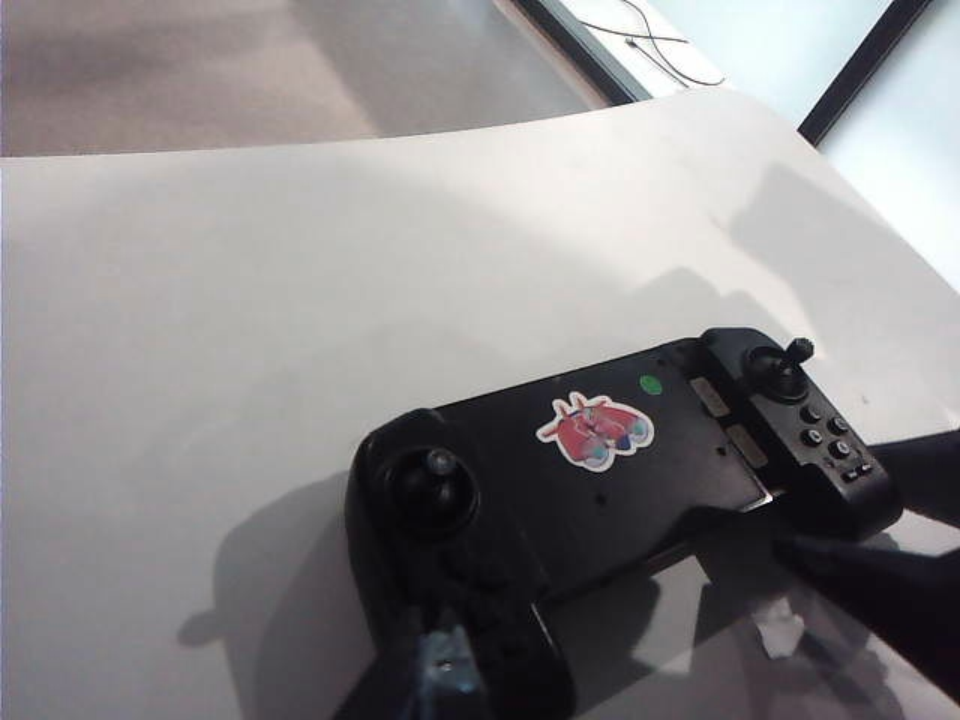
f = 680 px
the small green light at column 651, row 383 sideways correction: 76mm right
required lateral move for the pinkish sticker at column 597, row 428: Right
end effector approach distance the pinkish sticker at column 597, row 428: 157mm
